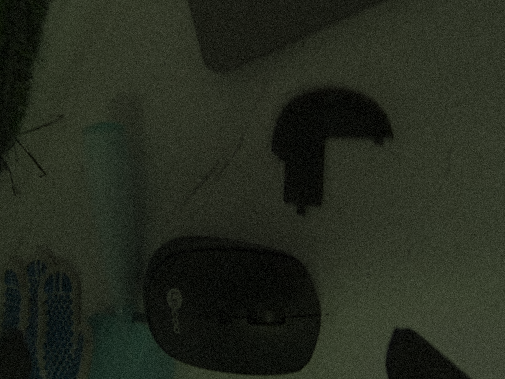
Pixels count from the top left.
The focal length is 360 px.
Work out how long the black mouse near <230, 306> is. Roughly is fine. Roughly 4 inches.
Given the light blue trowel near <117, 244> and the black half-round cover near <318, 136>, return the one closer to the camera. That's the black half-round cover.
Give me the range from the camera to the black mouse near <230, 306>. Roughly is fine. I'd say 7 inches.
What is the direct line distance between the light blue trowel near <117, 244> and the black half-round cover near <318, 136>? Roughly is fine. approx 5 inches
